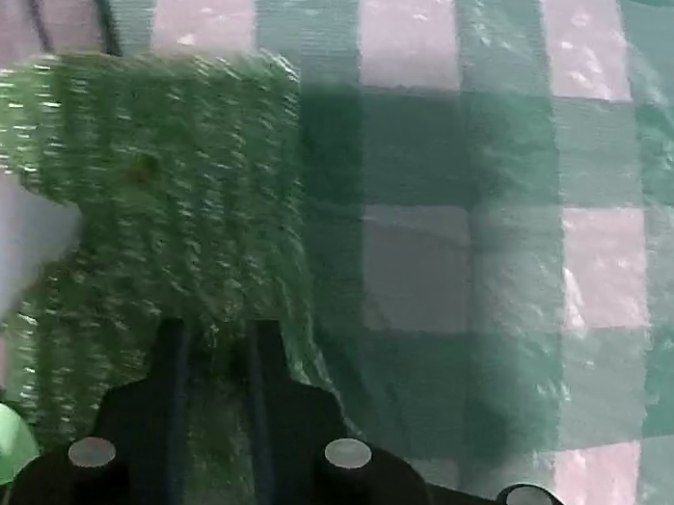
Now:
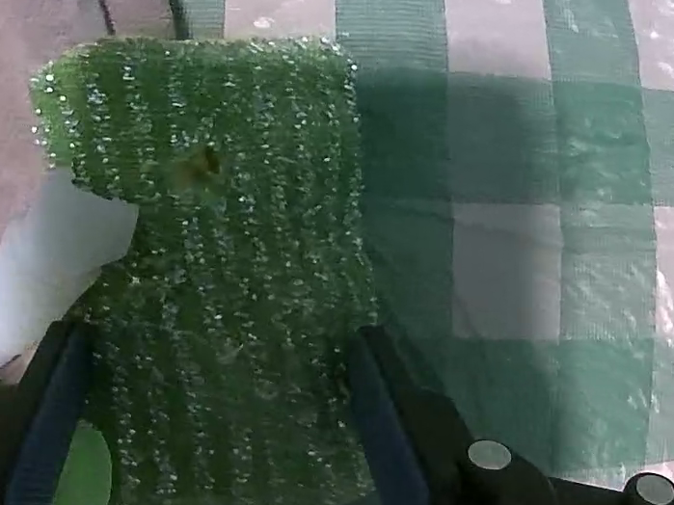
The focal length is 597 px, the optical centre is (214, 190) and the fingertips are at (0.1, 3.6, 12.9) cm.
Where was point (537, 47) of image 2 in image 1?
[448, 60]
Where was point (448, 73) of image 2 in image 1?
[360, 85]
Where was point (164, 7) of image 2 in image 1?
[96, 26]
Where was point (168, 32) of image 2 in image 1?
[101, 49]
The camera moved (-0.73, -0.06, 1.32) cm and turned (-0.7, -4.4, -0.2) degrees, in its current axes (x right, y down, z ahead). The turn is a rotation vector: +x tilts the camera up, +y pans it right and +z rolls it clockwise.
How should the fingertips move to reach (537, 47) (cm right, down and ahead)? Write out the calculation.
Match in image 1: (448, 60)
Lens distortion: too large to triangulate
Depth ≈ 14.1 cm
Right of the camera ≈ 8.7 cm
Down from the camera ≈ -3.9 cm
From the fingertips = (right, down, depth) − fingertips = (8.7, -3.9, 14.1) − (0.1, 3.6, 12.9) = (8.6, -7.5, 1.2) cm
Between the fingers? no
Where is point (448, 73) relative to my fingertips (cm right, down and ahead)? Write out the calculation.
Match in image 1: (360, 85)
Lens distortion: too large to triangulate
Depth ≈ 14.5 cm
Right of the camera ≈ 6.1 cm
Down from the camera ≈ -3.0 cm
From the fingertips = (right, down, depth) − fingertips = (6.1, -3.0, 14.5) − (0.1, 3.6, 12.9) = (6.0, -6.6, 1.6) cm
Between the fingers? no
